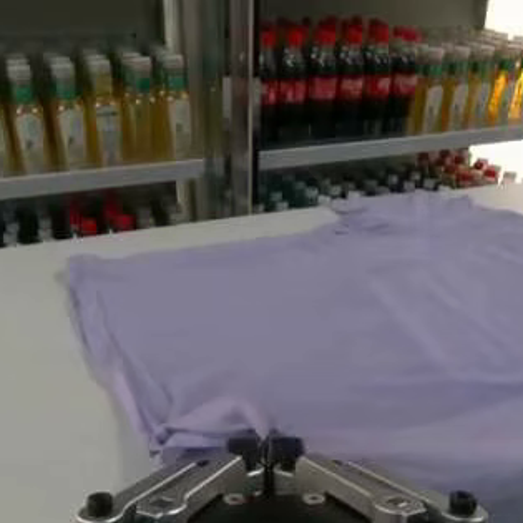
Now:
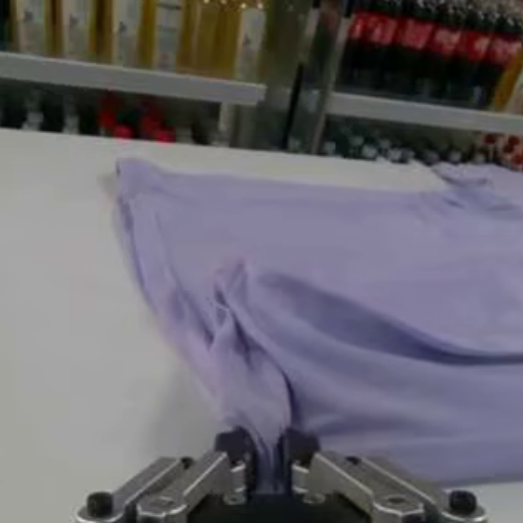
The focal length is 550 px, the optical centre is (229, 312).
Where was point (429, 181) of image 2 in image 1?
[323, 217]
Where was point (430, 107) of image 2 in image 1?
[354, 144]
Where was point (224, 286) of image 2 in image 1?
[144, 336]
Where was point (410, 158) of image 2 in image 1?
[351, 190]
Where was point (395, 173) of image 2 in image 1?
[296, 216]
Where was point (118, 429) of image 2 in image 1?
[71, 444]
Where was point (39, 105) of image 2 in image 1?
[14, 216]
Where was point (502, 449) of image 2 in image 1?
[342, 408]
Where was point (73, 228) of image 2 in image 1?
[35, 317]
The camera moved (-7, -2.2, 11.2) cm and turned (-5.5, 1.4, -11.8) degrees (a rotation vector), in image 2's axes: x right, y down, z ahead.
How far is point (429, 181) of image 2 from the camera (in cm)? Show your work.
Same point in image 1: (323, 217)
Lens distortion: small
Without the rotation = (323, 217) rotated by (5.5, -1.4, 11.8) degrees = (334, 183)
Shift in x = 334 − 429 = -95 px
Pixels from centre = 334 − 229 = 105 px
Depth = (focal length × move right − pixels from centre × move ahead) ÷ shift = (550 × (-7) − 105 × 11.2) ÷ (-95) = (-3850 − 1176) ÷ (-95) = -5026 ÷ (-95) = 52.9 cm
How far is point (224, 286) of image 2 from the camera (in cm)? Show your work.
Same point in image 1: (144, 336)
Lens distortion: small
Without the rotation = (144, 336) rotated by (5.5, -1.4, 11.8) degrees = (132, 264)
Shift in x = 132 − 224 = -92 px
Pixels from centre = 132 − 229 = -97 px
Depth = (focal length × move right − pixels from centre × move ahead) ÷ shift = (550 × (-7) − (-97) × 11.2) ÷ (-92) = (-3850 − (-1086.4)) ÷ (-92) = -2763.6 ÷ (-92) = 30.0 cm
